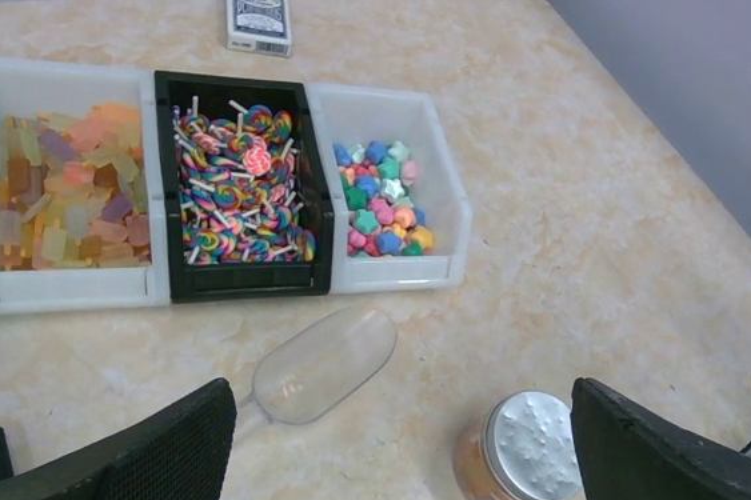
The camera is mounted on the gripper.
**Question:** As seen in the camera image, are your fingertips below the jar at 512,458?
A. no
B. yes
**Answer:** A

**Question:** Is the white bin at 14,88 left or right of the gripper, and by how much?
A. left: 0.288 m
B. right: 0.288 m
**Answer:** A

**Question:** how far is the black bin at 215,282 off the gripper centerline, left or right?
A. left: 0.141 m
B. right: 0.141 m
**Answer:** A

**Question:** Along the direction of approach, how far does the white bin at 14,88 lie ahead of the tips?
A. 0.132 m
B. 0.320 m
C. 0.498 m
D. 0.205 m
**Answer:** B

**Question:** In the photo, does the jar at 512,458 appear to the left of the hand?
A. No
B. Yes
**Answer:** A

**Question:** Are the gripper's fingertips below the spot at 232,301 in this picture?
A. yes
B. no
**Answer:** A

